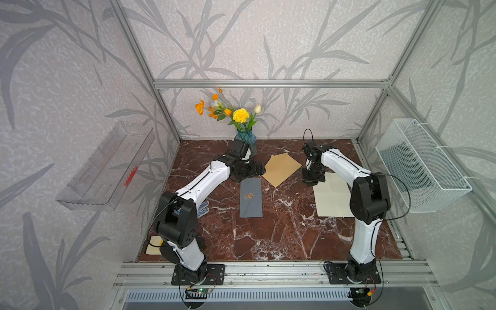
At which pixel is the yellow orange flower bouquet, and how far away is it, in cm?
(218, 108), 102.9 cm
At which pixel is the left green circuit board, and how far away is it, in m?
(207, 291), 0.709 m
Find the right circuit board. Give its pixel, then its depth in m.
(360, 297), 0.702 m
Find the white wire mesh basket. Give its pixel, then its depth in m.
(433, 185), 0.607 m
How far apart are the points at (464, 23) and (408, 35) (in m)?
0.198
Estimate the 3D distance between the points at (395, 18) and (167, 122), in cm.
120.5
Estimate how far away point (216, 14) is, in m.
0.757
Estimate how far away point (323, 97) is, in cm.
105.0
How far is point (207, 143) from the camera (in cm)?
121.8
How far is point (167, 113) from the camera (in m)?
1.082
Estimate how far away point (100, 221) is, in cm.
67.9
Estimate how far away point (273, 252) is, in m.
0.805
